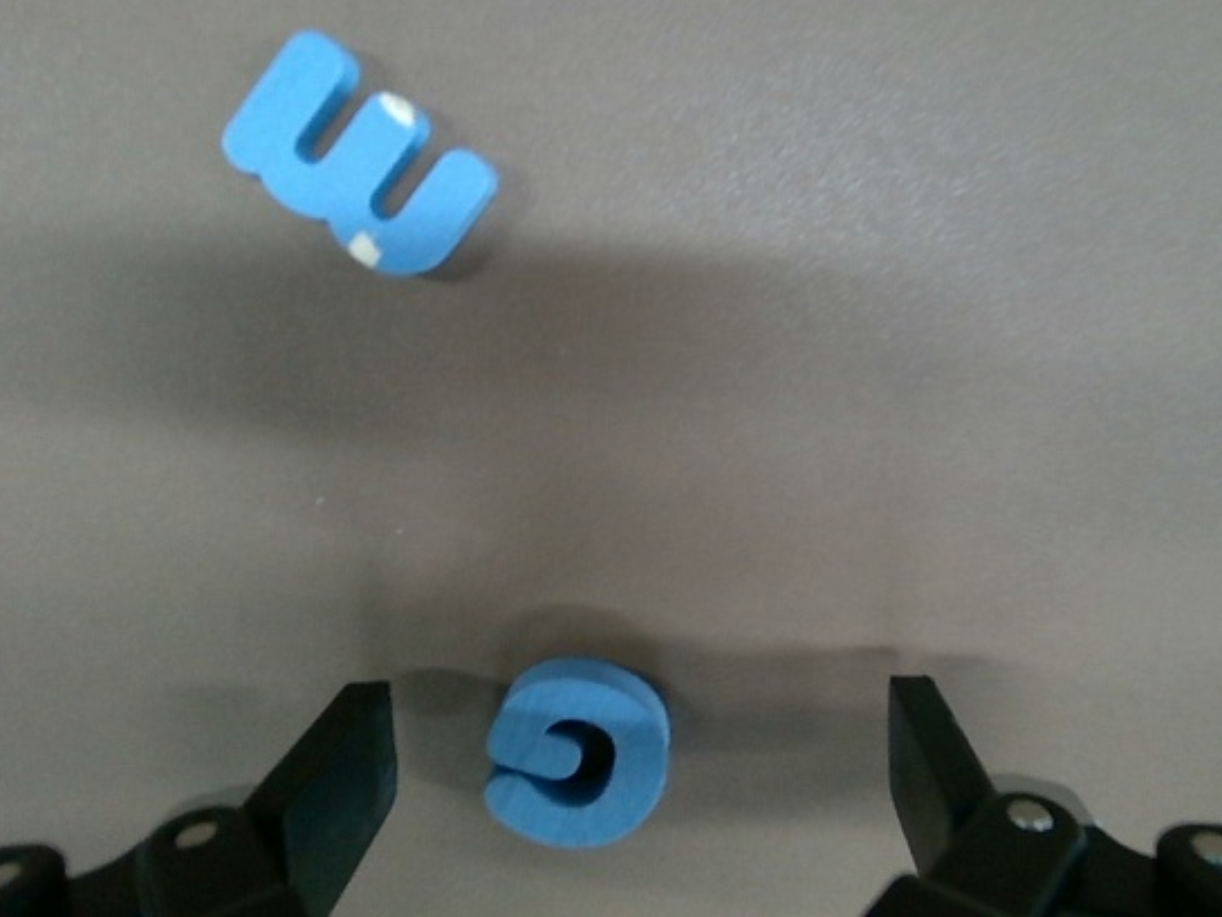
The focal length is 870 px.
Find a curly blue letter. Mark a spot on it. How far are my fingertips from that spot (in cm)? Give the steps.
Where the fingertips would meet: pixel (640, 698), depth ≈ 16.4 cm
Curly blue letter: pixel (575, 745), depth ≈ 14.7 cm
Ahead = object depth - fingertip depth = 14.7 - 16.4 = -1.7 cm
Right of the fingertips ≈ -1.0 cm
Down from the fingertips ≈ 0.2 cm
Distance = √(ahead² + right² + down²) = √((-1.7)² + (-1.0)² + 0.2²) = 2.0 cm
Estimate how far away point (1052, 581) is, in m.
0.153
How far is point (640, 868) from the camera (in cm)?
15.7
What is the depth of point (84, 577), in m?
0.144
